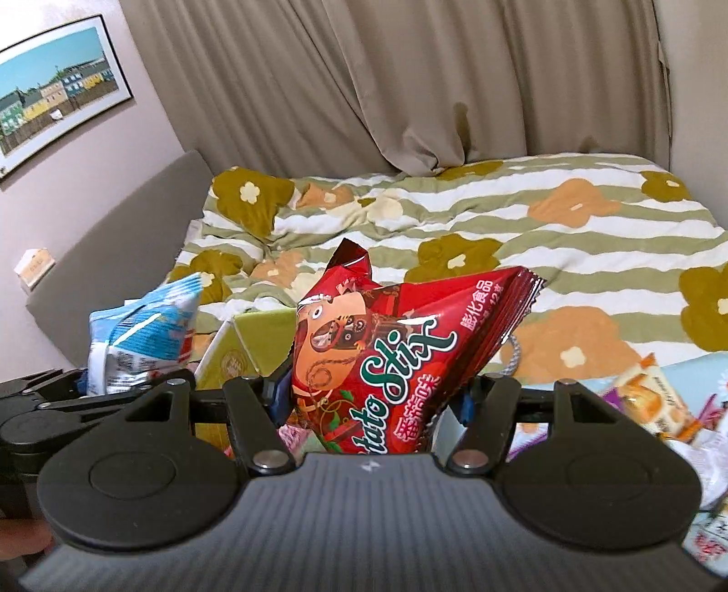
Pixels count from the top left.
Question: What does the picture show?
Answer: A black gripper holds a red snack bag in front of a bed with a flowered, striped quilt, with more snack packets nearby.

Question: Can you tell how far the surface at (140,142) is from the camera? Round it. Reply in plain English.
Answer: That's 116 cm.

Question: how far away is the red Potato Stix bag at (387,360) from the camera in this shot
Round it. Reply in plain English.
Answer: Somewhere near 11 cm.

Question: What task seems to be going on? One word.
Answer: Sorting

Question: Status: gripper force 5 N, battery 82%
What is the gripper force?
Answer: 5 N

